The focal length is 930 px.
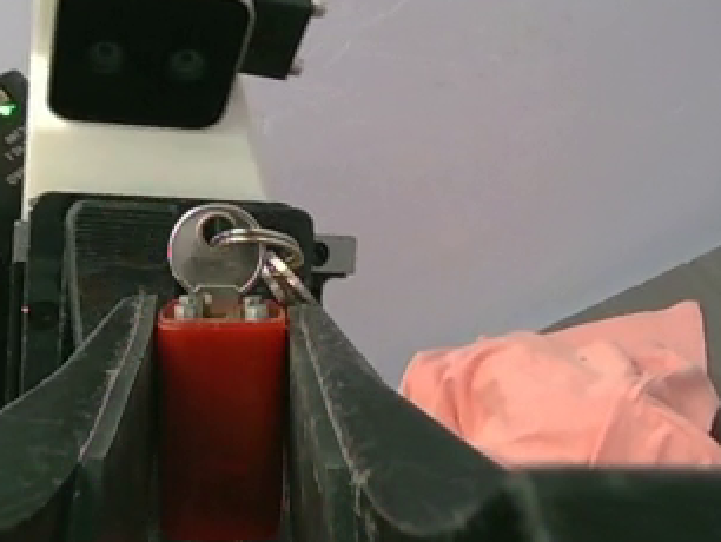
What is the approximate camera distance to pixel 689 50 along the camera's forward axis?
835 mm

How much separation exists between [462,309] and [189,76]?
0.69 m

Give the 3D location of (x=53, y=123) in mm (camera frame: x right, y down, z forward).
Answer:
(-71, -34, 207)

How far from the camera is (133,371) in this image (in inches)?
4.32

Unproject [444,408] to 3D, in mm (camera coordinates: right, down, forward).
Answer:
(56, 94, 658)

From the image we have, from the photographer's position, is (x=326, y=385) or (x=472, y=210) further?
(x=472, y=210)

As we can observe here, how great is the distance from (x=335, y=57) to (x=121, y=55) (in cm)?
60.0

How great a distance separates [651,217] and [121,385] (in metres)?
0.83

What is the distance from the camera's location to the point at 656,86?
84.1 cm

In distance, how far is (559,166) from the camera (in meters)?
0.85

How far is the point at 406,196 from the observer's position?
834 mm

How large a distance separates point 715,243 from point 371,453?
2.893ft

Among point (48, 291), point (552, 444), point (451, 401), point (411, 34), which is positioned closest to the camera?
point (48, 291)

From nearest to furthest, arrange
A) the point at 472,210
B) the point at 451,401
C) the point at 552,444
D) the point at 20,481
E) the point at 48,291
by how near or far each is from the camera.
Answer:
1. the point at 20,481
2. the point at 48,291
3. the point at 552,444
4. the point at 451,401
5. the point at 472,210

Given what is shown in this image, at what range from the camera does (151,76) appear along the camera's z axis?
0.20m

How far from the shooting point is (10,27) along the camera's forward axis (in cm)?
72.0

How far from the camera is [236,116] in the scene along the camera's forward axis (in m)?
0.22

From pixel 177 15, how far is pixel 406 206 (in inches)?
25.68

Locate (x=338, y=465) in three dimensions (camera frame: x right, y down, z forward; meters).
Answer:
(-0.002, 0.017, 0.084)

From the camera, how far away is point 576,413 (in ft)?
1.93

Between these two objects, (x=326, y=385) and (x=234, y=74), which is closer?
(x=326, y=385)

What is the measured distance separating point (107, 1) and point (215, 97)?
1.48 inches

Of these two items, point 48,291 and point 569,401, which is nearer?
point 48,291
